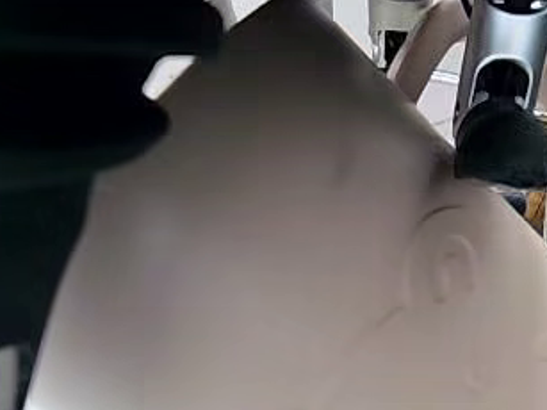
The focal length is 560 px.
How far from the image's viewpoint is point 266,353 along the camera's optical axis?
8.3cm

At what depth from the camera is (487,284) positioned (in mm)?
88

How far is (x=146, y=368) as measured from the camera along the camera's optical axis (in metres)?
0.08

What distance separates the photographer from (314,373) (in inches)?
3.31

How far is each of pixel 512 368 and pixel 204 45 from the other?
0.07 meters

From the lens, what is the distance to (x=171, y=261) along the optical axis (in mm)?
82

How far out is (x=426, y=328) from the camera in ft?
0.28

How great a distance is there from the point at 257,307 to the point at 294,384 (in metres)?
0.01

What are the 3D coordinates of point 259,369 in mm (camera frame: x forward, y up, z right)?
(84, -24, -2)

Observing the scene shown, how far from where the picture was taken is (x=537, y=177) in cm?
8.2

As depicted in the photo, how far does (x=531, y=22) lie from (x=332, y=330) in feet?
0.21

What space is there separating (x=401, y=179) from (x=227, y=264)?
3.0cm

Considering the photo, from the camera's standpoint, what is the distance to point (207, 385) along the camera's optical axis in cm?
8.4

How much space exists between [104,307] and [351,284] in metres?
0.04

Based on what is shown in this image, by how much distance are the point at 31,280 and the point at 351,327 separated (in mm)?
44

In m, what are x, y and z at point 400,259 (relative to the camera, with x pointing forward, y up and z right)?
(0.086, -0.009, 0.020)

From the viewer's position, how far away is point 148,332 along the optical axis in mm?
83

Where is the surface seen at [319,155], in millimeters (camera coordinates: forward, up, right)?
(86, 8, 7)
